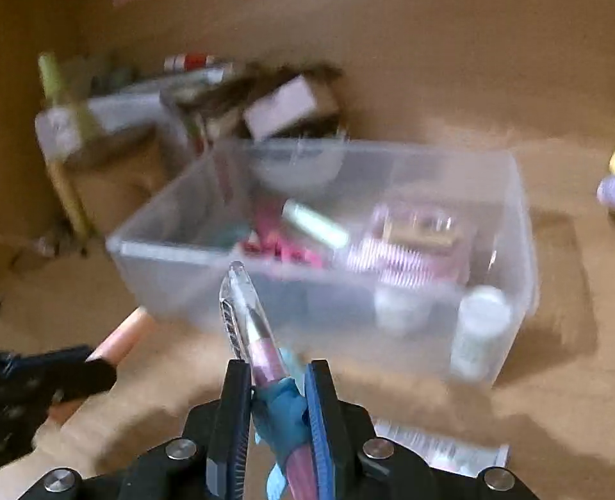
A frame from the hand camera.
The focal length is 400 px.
### What is the depth value of the pink pen at 275,363? Report lengths in cm. Reply in plain English.
It's roughly 12.5 cm from the lens.

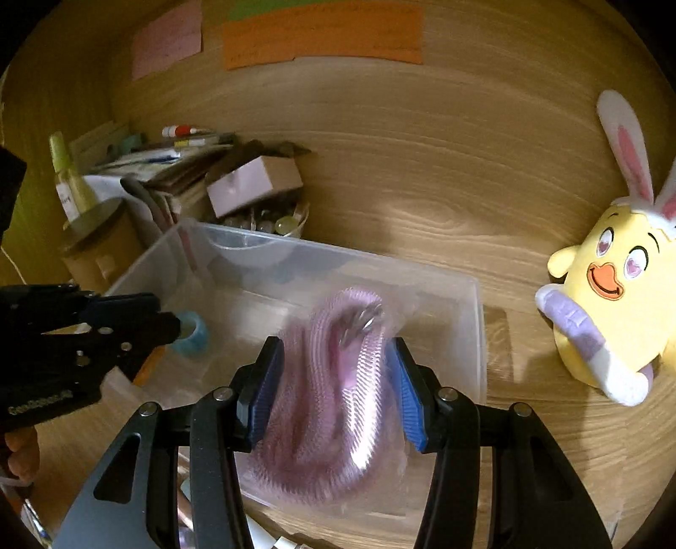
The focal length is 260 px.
### What is the depth value of point 295,463? Report lengths in cm. Reply in plain English.
It's roughly 8.2 cm from the lens.

